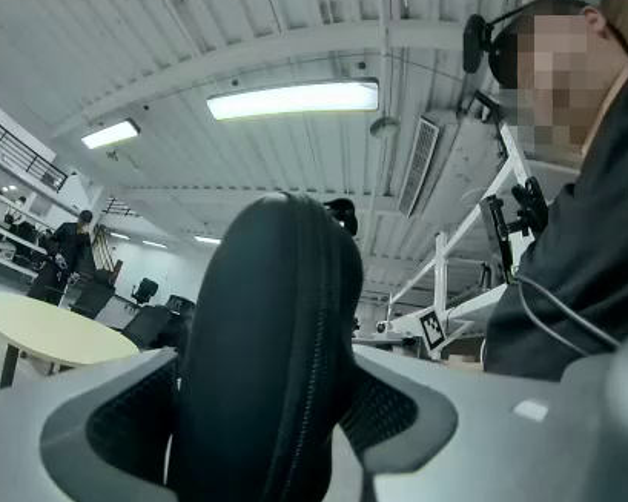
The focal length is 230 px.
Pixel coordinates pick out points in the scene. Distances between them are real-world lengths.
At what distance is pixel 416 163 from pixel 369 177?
71.8cm

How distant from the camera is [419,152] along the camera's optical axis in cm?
183.3

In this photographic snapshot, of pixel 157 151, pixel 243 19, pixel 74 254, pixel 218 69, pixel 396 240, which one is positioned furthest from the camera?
pixel 396 240

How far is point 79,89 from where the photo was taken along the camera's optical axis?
1435mm

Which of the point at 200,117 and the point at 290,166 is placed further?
the point at 290,166

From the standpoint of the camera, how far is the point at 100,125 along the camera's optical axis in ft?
6.58

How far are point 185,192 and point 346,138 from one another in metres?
2.86

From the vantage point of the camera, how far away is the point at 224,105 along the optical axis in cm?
142.7

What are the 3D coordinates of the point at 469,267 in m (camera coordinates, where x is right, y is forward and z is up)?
(1.255, 1.801, -0.146)

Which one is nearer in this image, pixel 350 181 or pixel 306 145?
pixel 306 145

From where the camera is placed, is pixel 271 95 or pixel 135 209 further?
pixel 135 209

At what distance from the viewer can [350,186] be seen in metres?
2.85

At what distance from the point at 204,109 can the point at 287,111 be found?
1.09 meters

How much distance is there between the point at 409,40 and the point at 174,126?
244.5 cm

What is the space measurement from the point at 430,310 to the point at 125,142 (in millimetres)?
3858

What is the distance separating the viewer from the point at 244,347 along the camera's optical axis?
3.01 inches

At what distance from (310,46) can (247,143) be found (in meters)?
1.39

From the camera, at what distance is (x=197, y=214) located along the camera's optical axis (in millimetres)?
4402

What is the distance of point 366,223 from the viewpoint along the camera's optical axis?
3655 mm

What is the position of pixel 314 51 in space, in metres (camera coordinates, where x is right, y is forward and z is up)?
(0.067, 1.183, 1.240)

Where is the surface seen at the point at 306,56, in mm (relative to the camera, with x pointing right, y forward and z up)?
(18, 1374, 1401)

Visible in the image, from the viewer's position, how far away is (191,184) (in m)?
3.34

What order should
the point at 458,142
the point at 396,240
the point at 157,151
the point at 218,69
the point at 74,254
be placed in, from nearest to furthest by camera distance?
the point at 218,69 → the point at 458,142 → the point at 74,254 → the point at 157,151 → the point at 396,240
